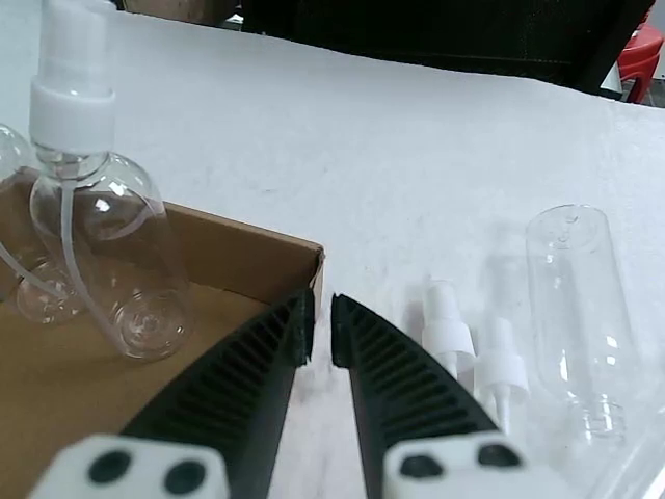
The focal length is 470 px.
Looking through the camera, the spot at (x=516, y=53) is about 45.7 cm away.
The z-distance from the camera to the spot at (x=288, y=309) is 13.0 cm.
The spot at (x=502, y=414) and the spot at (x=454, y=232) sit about 10.9 cm from each other.
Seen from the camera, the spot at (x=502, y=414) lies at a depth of 20.6 cm.
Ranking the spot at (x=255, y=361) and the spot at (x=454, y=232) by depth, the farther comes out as the spot at (x=454, y=232).
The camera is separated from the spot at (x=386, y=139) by 33.4 cm.
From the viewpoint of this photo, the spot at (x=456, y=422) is 8.7 cm away.
